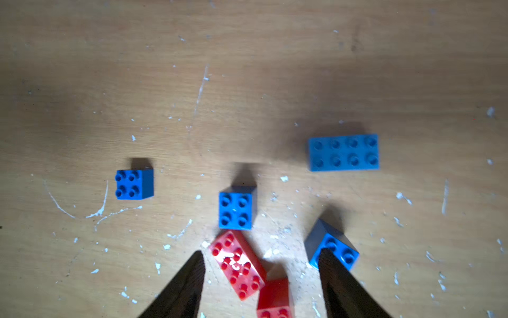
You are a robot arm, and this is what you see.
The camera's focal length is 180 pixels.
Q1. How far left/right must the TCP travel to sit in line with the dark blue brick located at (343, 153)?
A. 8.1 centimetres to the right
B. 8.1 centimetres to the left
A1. A

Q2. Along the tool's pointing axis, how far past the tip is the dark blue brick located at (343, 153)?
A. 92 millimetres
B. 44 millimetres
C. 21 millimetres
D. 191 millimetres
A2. A

